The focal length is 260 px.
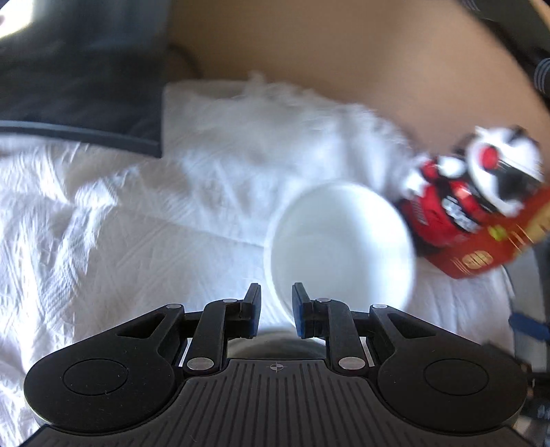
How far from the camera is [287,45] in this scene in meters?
0.23

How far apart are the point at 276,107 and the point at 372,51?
0.415 ft

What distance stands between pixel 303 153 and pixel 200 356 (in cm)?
25.6

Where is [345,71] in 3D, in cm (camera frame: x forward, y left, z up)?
(24.4, -7.8, 17.7)

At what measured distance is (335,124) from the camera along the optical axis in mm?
269

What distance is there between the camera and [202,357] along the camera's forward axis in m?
0.06

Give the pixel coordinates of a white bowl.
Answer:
[340, 248]

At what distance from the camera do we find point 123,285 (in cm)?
19.9

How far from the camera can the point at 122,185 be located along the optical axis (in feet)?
0.66

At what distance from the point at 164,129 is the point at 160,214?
0.08m

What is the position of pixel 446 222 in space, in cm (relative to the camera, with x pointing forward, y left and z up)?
(26.1, -20.4, 0.6)

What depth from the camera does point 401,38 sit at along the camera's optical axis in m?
0.19

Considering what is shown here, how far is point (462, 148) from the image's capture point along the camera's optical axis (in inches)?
9.29

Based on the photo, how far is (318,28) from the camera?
20.4 cm

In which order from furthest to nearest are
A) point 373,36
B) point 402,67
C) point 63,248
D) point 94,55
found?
point 402,67 > point 373,36 > point 63,248 > point 94,55

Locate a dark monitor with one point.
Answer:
(79, 72)

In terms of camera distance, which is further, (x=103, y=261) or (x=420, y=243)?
(x=420, y=243)

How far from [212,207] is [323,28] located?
22.1 centimetres
